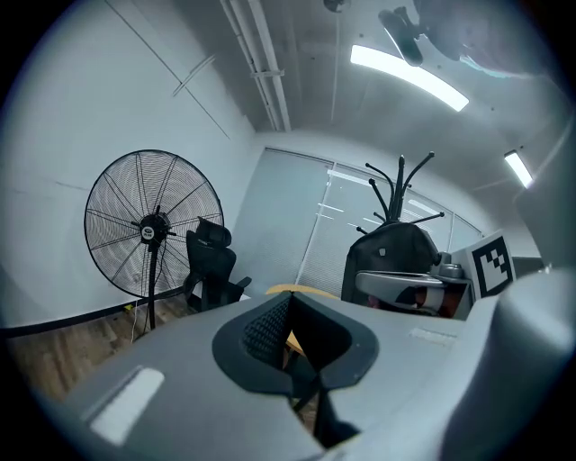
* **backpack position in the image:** 391,256
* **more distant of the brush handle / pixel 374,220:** brush handle not found
